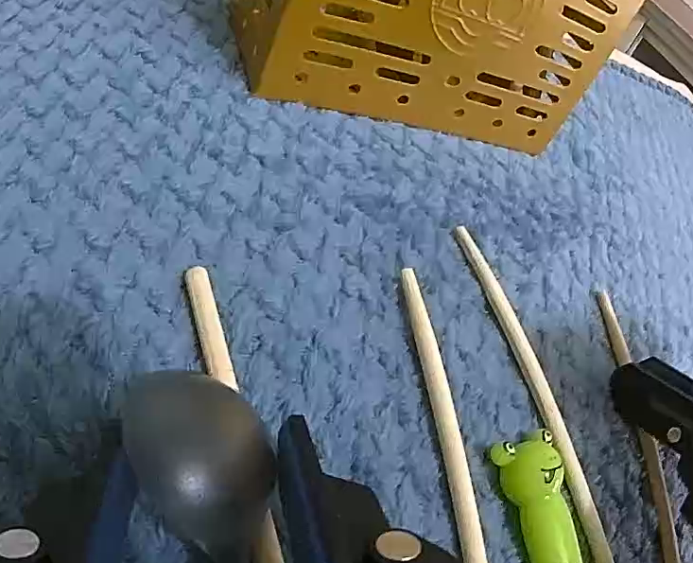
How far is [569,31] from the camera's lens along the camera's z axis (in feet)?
0.721

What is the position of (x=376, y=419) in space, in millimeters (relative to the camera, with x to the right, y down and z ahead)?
(9, 36, 151)

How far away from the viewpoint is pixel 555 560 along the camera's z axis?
14.0 cm

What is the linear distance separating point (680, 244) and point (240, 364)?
0.279m

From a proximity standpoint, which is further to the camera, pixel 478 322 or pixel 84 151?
pixel 478 322

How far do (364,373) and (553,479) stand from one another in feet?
0.202

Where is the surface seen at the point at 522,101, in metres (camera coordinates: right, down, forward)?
(0.082, -0.079, 0.247)

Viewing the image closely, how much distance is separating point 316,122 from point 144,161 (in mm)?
73

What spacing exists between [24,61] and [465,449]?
0.195 m

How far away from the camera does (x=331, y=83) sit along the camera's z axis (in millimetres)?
216

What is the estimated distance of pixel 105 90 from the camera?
18.2cm

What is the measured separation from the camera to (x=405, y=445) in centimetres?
15.0

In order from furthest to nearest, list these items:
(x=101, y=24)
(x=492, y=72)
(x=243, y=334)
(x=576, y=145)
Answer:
(x=576, y=145) > (x=492, y=72) > (x=101, y=24) > (x=243, y=334)

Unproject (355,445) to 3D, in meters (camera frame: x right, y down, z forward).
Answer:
(0.003, 0.041, 0.143)

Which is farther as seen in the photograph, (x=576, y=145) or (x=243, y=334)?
(x=576, y=145)

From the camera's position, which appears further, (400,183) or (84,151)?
(400,183)

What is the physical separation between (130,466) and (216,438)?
0.017 meters

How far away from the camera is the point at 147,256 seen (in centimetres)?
15.0

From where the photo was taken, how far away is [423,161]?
0.755 ft

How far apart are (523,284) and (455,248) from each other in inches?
1.20

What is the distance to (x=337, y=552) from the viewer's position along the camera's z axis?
0.080 m

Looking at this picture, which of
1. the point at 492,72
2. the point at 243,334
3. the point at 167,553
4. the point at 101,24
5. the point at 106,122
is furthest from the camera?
the point at 492,72

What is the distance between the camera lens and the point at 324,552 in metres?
0.080
